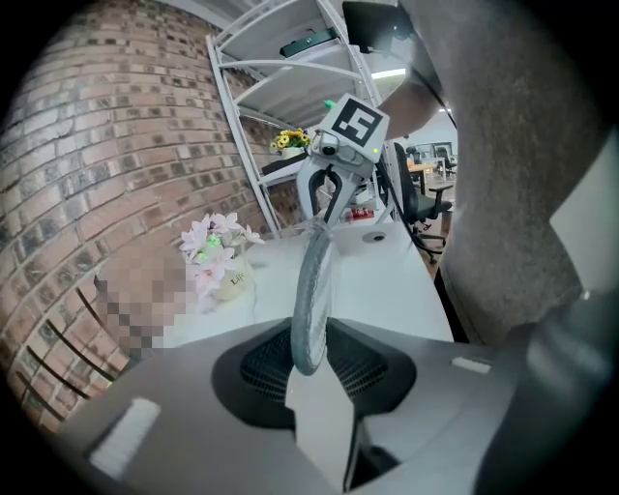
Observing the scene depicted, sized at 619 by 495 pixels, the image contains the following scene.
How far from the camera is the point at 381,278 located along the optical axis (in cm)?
24.7

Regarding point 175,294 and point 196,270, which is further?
point 175,294

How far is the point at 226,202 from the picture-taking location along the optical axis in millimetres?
535

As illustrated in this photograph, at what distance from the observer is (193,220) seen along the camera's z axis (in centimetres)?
40.7

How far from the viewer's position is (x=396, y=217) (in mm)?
501

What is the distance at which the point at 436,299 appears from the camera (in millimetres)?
168

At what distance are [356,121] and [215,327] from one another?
1.425 ft

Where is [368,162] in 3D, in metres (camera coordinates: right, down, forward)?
(0.089, -0.123, 0.189)

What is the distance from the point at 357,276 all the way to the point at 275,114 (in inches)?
43.07

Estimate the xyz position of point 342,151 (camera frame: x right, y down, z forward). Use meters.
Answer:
(0.050, -0.135, 0.183)

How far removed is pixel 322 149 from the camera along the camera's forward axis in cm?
18.0

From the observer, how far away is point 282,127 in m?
0.93

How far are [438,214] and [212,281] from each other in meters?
1.53

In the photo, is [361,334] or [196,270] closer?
[361,334]

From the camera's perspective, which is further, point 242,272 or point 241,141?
point 241,141

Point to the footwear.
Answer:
(312, 281)

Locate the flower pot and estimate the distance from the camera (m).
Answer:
(236,281), 0.329 m

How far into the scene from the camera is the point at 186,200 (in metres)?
0.38

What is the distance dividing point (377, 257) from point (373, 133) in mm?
238
